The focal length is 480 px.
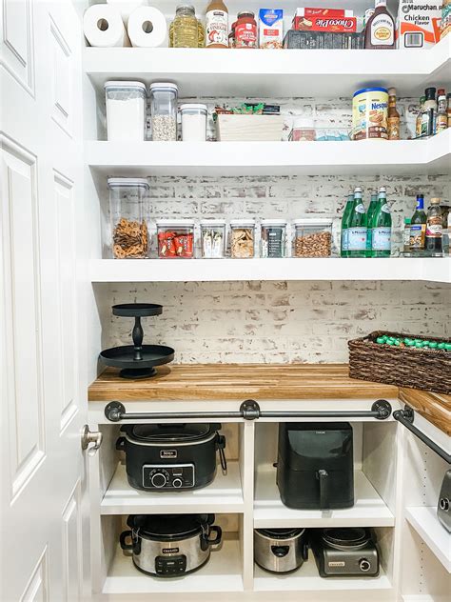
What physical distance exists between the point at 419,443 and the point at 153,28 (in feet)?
6.26

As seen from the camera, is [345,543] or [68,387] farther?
[345,543]

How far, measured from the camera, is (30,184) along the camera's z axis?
101 centimetres

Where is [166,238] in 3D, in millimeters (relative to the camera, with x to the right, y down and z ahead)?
(-247, -259, 1987)

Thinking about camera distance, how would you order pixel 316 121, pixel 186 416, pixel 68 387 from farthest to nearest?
pixel 316 121
pixel 186 416
pixel 68 387

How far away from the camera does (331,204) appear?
2238mm

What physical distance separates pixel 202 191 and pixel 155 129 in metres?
0.36

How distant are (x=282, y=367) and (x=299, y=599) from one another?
93 cm

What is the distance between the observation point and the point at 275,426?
2262mm

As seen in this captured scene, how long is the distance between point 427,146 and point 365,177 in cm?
34

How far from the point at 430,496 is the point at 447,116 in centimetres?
148

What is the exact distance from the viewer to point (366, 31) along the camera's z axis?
1986 mm

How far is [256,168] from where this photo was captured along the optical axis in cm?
200

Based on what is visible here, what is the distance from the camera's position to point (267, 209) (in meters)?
2.23

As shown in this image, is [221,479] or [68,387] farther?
[221,479]

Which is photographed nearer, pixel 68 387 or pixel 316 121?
pixel 68 387

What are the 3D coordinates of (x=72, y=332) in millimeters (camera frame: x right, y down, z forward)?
(-445, 93, 1395)

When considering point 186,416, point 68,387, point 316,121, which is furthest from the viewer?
point 316,121

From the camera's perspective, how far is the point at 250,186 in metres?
2.22

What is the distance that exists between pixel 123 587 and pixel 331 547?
852mm

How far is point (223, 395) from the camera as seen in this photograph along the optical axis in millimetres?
1822

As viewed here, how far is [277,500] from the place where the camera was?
1967mm

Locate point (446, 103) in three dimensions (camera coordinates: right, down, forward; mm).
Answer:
(875, -781, 1894)
